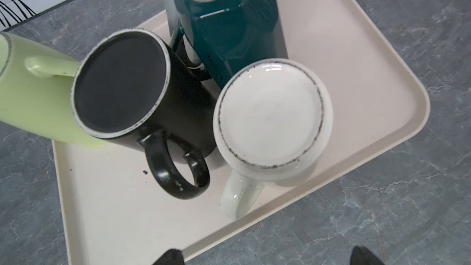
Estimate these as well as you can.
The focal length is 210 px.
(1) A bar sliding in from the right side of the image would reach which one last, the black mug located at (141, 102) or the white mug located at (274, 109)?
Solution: the black mug
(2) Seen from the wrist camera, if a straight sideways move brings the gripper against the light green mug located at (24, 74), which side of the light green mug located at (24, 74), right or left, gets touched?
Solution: right
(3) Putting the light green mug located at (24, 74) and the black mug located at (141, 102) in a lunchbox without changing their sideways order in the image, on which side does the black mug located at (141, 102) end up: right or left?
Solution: right
